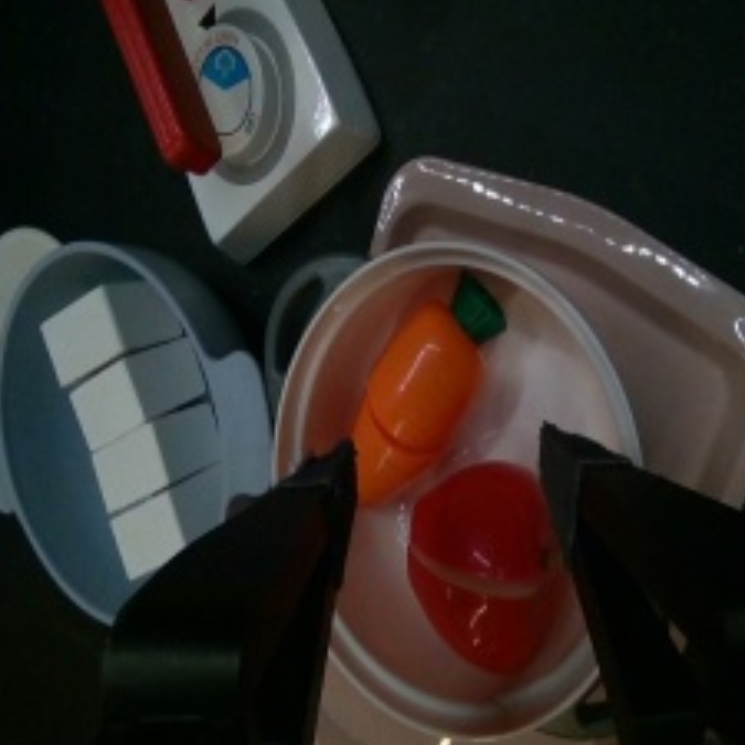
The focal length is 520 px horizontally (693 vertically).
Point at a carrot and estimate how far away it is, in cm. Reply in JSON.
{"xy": [428, 375], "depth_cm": 18.5}
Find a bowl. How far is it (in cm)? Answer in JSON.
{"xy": [547, 362], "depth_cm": 20.1}
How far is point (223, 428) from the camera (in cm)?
19.3
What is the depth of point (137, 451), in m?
0.22
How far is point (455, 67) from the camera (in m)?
0.20
